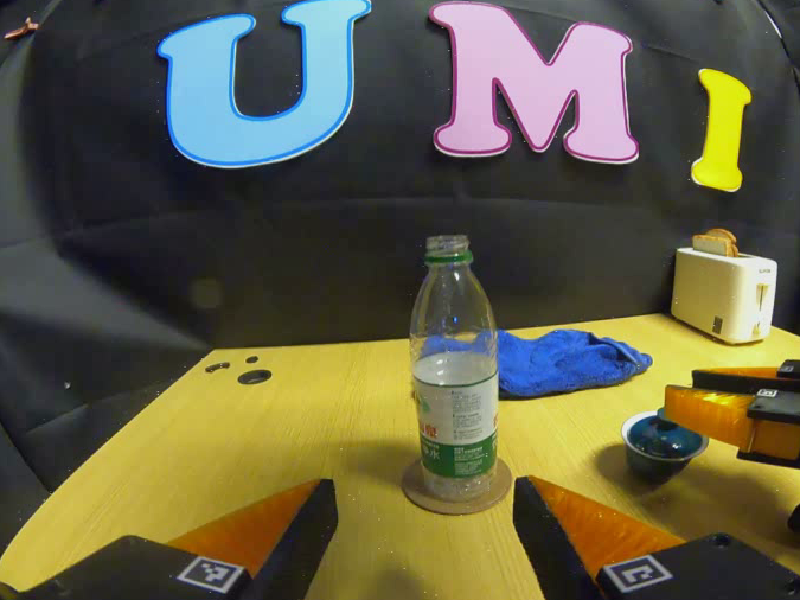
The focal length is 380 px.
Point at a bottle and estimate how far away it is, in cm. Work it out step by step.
Position in the image: (454, 338)
Edges: (411, 368), (497, 368)
Apparent size = 497 - 411 = 86 px
Actual size ~ 5.4 cm
Distance = focal length * actual size / apparent size = 380 * 5.4 / 86 = 23.9 cm
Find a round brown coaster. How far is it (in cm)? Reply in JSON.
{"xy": [411, 484], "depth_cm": 29.1}
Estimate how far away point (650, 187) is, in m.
0.568
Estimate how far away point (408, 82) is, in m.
0.449
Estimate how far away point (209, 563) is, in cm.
6.6
